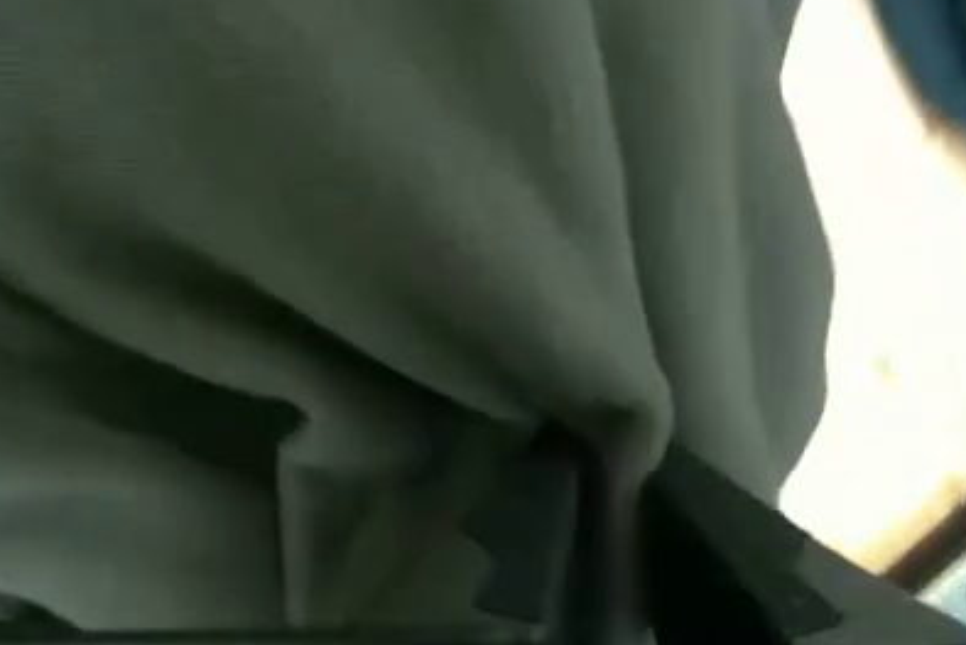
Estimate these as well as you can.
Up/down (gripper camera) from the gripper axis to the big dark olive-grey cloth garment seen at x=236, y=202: up
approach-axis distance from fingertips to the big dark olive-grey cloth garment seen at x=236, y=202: 1.2 cm
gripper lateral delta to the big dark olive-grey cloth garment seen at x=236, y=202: 5.1 cm left
